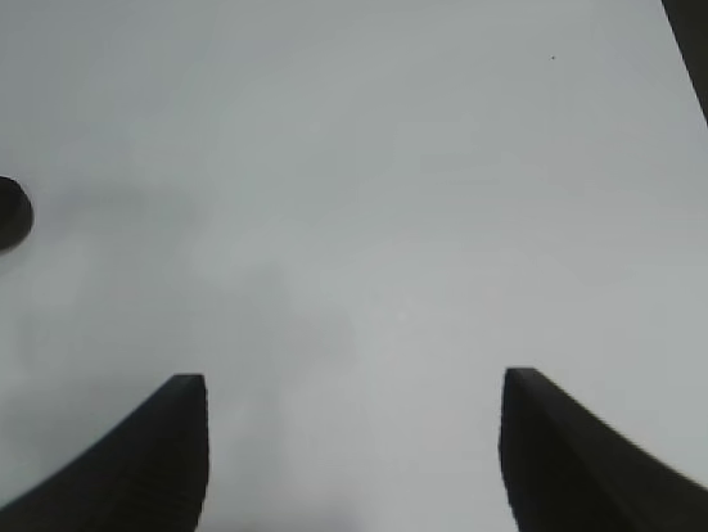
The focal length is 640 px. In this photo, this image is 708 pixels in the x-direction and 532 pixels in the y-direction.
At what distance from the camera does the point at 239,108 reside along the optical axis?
46.3 centimetres

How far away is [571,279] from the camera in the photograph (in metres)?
0.392

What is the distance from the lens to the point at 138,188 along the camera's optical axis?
425mm

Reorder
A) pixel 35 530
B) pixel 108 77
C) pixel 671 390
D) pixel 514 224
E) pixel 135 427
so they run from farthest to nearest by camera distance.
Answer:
pixel 108 77
pixel 514 224
pixel 671 390
pixel 135 427
pixel 35 530

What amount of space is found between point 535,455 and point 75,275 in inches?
13.73

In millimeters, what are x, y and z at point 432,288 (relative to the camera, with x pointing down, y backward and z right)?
(13, -387, 47)

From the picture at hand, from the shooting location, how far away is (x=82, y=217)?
41.1cm

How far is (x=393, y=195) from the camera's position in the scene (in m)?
0.423

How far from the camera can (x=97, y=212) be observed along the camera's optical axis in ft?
1.358

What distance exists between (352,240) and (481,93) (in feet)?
0.529

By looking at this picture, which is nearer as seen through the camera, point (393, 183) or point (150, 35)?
point (393, 183)

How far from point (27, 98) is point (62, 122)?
4.0 cm

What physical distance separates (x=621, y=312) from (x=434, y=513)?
0.524 ft

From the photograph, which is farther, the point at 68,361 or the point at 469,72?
the point at 469,72

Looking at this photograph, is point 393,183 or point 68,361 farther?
point 393,183

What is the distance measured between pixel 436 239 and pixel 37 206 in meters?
0.259

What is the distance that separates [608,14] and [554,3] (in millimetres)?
43

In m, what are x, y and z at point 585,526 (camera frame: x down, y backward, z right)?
(0.034, -0.086, 0.030)

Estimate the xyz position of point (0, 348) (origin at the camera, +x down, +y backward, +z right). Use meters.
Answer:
(0.047, -0.364, -0.200)

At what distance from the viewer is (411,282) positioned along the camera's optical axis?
389 mm

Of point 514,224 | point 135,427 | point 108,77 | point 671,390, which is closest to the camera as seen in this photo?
point 135,427

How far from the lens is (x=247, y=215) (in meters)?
0.414

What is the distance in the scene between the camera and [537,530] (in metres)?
0.104
